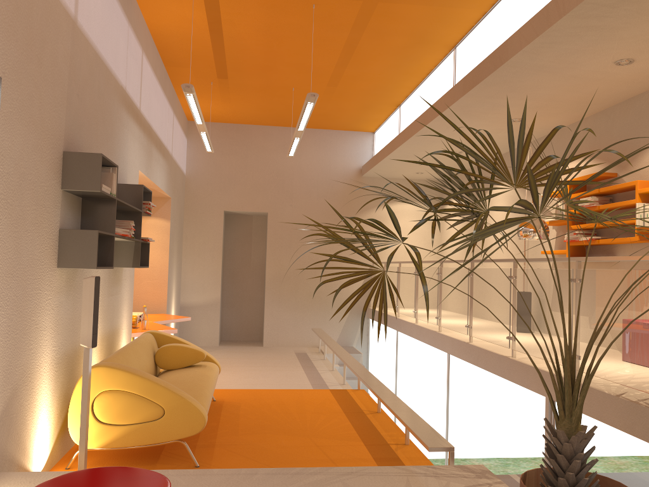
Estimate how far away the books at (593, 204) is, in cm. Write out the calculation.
Opposite edges: (579, 205), (611, 202)
Actual size: about 34.7 cm
Size in the image = sqrt((611 - 579)^2 + (205 - 202)^2) = 32 px
Focal length: about 560 px
Distance = focal length * actual size / size in the image = 560 * 34.7 / 32 = 607.2 cm
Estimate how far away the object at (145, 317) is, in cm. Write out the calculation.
Opposite edges: (145, 305), (145, 329)
Actual size: about 29.6 cm
Size in the image = 329 - 305 = 24 px
Distance = focal length * actual size / size in the image = 560 * 29.6 / 24 = 690.7 cm
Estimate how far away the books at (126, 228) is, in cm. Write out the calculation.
Opposite edges: (115, 226), (135, 229)
Actual size: about 17.6 cm
Size in the image = sqrt((135 - 115)^2 + (229 - 226)^2) = 20 px
Distance = focal length * actual size / size in the image = 560 * 17.6 / 20 = 492.8 cm
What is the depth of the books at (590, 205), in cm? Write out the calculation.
Opposite edges: (580, 205), (599, 204)
Actual size: about 20.4 cm
Size in the image = sqrt((599 - 580)^2 + (205 - 204)^2) = 19 px
Distance = focal length * actual size / size in the image = 560 * 20.4 / 19 = 601.3 cm
